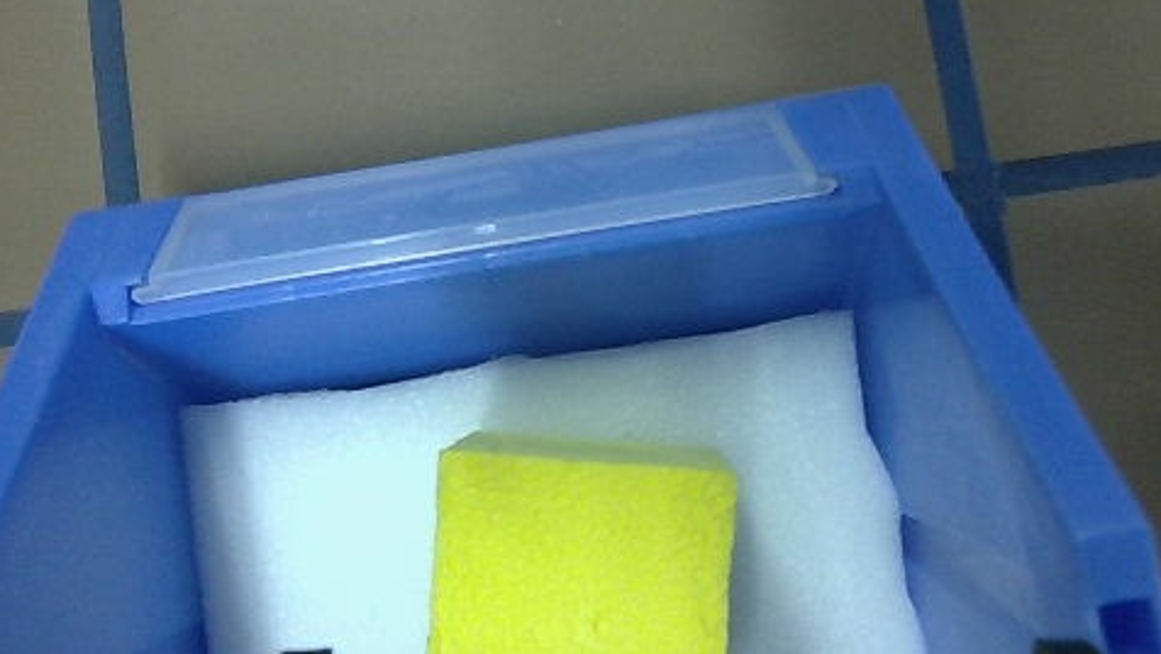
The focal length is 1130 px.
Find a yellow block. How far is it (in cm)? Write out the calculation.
Location: (581, 608)
Endpoints: (429, 601), (728, 625)
Size in pixels = √((728 − 429)² + (625 − 601)²) = 300 px
Physical size ≈ 5.7 cm
Depth = focal length × physical size ÷ size in pixels = 1130 × 5.7 ÷ 300 = 21.5 cm
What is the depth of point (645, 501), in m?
0.215
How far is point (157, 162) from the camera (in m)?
0.325
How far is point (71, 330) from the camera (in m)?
0.241
